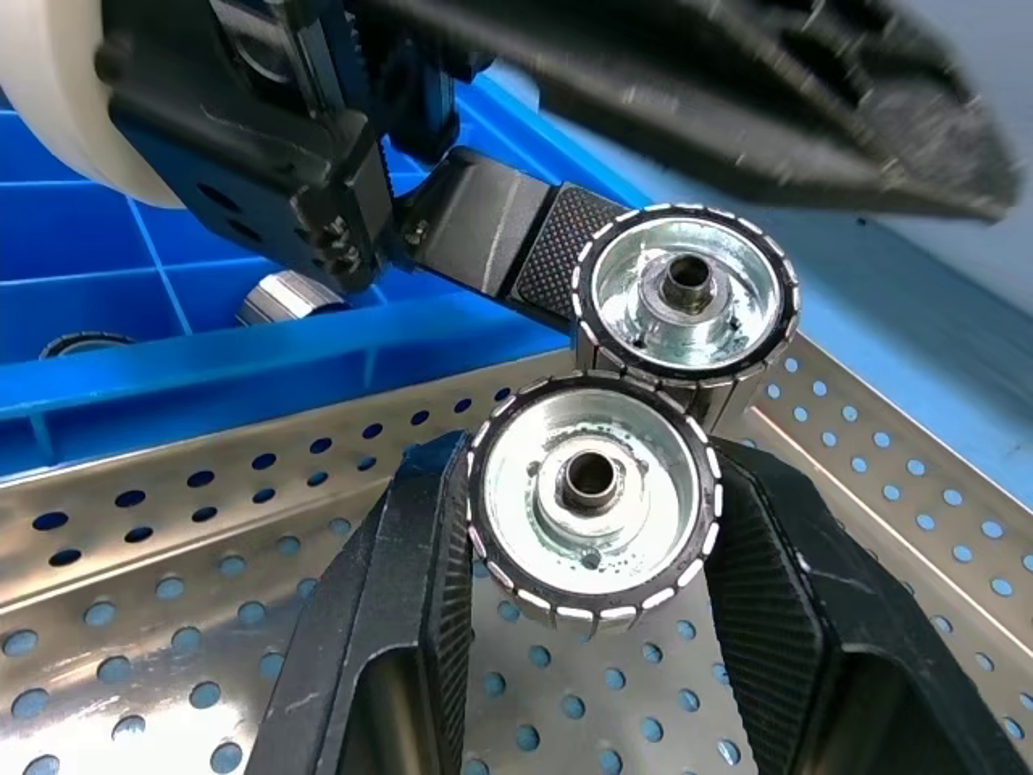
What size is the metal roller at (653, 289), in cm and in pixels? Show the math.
Real size ≈ 3.3 cm
Edge pixels: (582, 255), (784, 353)
Apparent size = √((784 - 582)² + (353 - 255)²) = 225 px
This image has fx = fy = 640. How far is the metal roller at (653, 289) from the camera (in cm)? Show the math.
Distance from the camera = focal length × real size / apparent size = 640 × 3.3 / 225 = 9.4 cm
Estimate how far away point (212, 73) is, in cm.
8.5
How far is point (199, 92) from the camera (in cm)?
8.5
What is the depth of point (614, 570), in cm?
8.0
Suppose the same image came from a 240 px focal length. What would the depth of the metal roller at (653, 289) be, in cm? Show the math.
Distance from the camera = focal length × real size / apparent size = 240 × 3.3 / 225 = 3.5 cm
